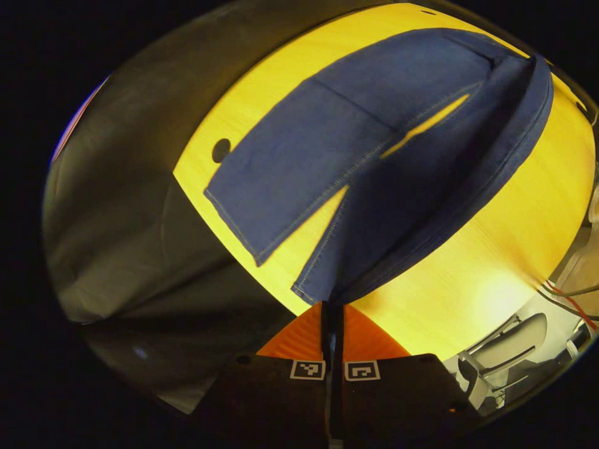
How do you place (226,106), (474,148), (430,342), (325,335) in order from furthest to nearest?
(226,106) → (430,342) → (474,148) → (325,335)

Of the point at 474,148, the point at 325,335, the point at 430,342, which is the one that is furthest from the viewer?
the point at 430,342

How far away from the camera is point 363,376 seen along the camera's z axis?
0.161ft

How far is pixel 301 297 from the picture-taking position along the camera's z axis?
0.833 feet

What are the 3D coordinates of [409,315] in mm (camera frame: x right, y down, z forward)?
(134, 134, 201)

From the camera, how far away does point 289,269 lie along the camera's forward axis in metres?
0.256

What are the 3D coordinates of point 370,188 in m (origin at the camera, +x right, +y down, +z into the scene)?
(0.071, -0.042, 0.192)

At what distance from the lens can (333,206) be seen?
0.212 m

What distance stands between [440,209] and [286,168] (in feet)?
0.575

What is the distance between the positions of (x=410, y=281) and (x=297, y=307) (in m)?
0.163

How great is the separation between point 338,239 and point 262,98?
0.251 meters

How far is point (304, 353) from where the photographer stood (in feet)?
0.246

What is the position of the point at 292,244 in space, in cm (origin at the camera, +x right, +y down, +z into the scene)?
(-0.9, 2.8, 24.5)

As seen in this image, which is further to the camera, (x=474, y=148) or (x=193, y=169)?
(x=193, y=169)

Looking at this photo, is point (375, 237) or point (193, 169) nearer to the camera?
point (375, 237)

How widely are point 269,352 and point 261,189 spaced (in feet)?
0.680

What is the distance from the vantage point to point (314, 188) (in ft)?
0.709

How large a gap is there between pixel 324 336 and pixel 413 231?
14.2cm

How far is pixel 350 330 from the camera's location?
94 millimetres

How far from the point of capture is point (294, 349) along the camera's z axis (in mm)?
79

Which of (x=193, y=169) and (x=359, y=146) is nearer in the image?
(x=359, y=146)

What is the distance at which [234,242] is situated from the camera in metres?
0.290

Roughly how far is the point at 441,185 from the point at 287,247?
19.4 cm
